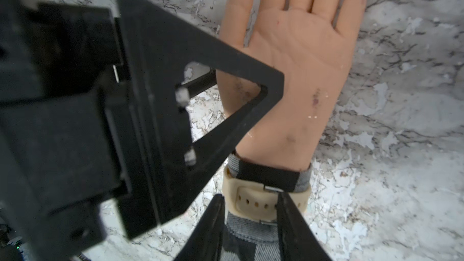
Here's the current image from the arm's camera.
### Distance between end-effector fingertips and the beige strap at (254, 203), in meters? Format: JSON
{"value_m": 0.007}

